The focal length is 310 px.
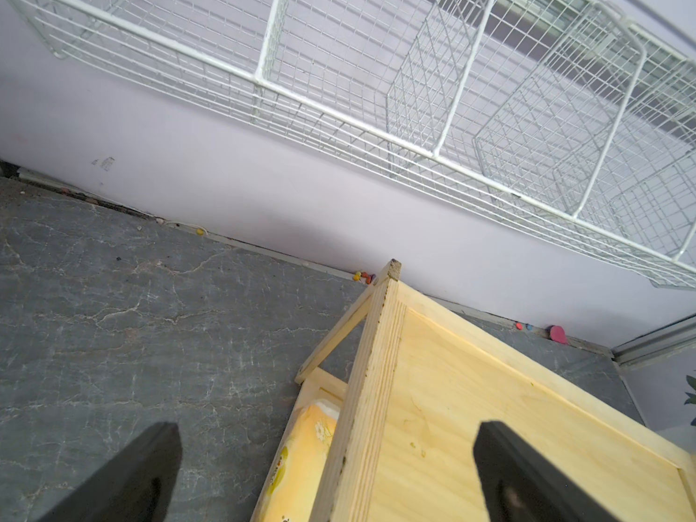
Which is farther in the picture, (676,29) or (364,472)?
(676,29)

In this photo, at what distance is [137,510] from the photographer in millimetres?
74

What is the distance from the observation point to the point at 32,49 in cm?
28.4

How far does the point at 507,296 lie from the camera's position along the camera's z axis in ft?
2.021

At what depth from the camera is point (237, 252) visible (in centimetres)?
45.4

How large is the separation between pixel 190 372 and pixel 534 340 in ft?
2.007

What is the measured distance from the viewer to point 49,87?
12.11 inches

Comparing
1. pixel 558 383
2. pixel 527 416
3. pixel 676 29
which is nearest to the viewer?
pixel 527 416

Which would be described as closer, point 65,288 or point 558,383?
point 558,383

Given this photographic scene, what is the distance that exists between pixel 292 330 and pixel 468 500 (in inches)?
11.22

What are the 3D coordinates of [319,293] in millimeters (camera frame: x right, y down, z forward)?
(-44, 46, 479)

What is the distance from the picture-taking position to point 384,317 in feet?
0.711

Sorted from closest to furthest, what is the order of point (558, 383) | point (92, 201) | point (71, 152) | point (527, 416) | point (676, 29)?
1. point (527, 416)
2. point (558, 383)
3. point (676, 29)
4. point (71, 152)
5. point (92, 201)

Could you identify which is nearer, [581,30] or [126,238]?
[581,30]

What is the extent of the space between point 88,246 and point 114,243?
0.028 m

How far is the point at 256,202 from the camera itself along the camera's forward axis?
433 millimetres

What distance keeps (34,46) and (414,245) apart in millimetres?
502

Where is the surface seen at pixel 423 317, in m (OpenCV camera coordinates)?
(0.056, 0.040, 0.244)

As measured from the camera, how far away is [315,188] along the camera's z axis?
42.6cm

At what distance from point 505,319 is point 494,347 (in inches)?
17.66

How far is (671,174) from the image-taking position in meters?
0.406

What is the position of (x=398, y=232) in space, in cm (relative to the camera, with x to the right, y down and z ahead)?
(7.5, -4.1, 49.0)

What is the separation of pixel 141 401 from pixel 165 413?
27 mm
